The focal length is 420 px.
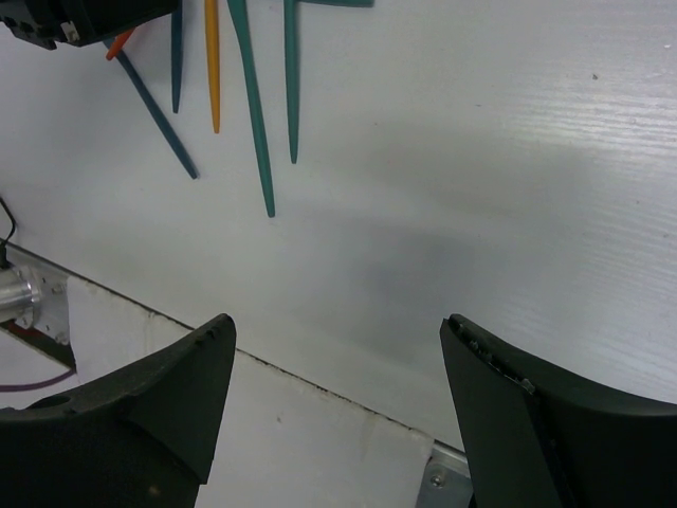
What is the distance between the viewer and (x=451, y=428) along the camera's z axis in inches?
10.87

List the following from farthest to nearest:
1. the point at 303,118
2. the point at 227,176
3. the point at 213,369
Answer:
the point at 227,176, the point at 303,118, the point at 213,369

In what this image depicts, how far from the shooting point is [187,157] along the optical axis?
0.33m

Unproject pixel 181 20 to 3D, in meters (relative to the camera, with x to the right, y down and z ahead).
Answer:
(-0.121, -0.176, 0.307)

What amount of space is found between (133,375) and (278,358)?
25.1 centimetres

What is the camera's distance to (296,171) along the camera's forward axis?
289 millimetres

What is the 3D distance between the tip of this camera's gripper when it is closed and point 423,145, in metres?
0.14

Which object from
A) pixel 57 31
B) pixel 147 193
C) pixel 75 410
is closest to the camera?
pixel 75 410

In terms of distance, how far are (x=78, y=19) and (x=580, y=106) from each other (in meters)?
0.27

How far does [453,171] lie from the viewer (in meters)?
0.24

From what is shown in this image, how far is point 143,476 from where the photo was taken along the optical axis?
7.9 cm

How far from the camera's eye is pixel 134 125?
35.4 cm

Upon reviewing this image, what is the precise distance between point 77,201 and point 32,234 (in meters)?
0.11

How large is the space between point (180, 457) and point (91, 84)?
15.24 inches

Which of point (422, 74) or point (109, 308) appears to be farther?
point (109, 308)

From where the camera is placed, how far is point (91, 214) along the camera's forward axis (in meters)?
0.41

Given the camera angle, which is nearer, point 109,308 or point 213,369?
point 213,369

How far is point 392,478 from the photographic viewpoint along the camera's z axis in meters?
0.30

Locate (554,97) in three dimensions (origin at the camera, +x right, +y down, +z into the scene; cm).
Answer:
(10.7, -8.1, 21.0)

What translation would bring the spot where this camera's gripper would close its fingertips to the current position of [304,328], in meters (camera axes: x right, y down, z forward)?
(-0.028, 0.031, 0.167)

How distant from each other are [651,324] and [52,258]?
0.54m

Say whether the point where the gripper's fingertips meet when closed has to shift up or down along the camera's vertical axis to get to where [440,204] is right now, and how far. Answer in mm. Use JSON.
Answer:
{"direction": "up", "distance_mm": 54}

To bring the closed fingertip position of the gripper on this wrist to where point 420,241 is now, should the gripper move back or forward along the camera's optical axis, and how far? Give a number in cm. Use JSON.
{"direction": "forward", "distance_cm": 11.0}

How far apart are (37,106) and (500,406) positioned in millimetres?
503

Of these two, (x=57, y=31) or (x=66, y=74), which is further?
(x=66, y=74)

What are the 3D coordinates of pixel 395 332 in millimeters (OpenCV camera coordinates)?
(35, 51, 281)

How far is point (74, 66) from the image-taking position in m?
0.37
